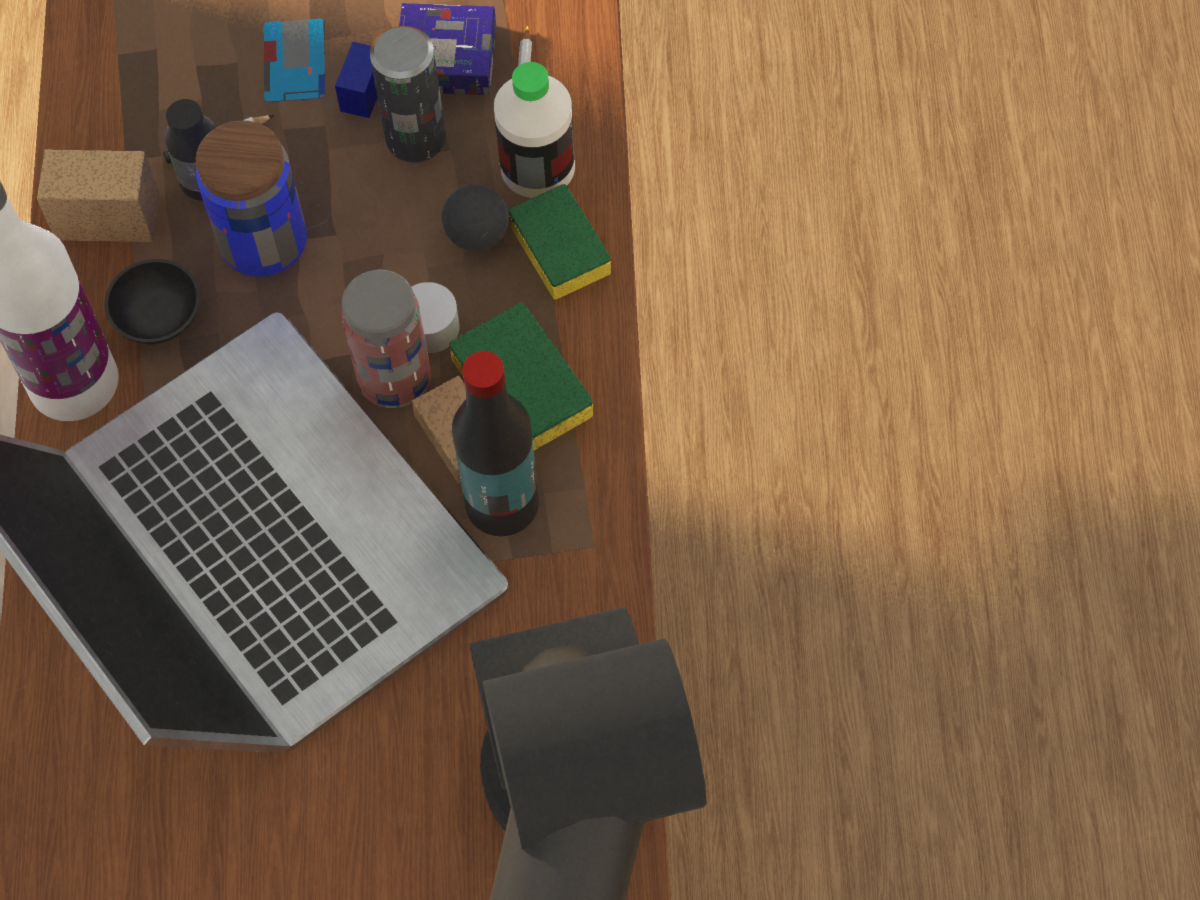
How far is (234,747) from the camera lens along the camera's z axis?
174.6 centimetres

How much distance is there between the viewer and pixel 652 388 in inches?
114.05

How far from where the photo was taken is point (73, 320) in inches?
72.55

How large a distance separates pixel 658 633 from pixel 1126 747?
1.802ft

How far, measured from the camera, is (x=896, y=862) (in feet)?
8.628

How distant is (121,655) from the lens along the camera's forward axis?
5.584 ft

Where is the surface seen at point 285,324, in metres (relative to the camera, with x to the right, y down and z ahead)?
(-0.264, -0.105, 1.980)

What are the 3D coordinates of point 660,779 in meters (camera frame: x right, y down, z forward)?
(0.035, 0.193, 1.381)

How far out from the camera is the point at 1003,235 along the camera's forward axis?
2981 millimetres

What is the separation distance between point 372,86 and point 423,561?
1.481ft

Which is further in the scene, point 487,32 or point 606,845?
point 487,32

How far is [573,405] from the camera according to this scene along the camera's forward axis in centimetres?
192.2

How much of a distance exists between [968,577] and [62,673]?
1.256 metres

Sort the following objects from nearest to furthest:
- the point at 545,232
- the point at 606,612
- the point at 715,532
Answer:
the point at 606,612, the point at 545,232, the point at 715,532

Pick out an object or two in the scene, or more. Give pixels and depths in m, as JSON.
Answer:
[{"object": "ball", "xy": [475, 217], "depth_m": 1.974}, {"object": "block", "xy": [357, 82], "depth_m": 2.053}]

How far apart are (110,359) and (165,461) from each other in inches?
3.94

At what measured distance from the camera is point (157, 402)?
1.950 metres
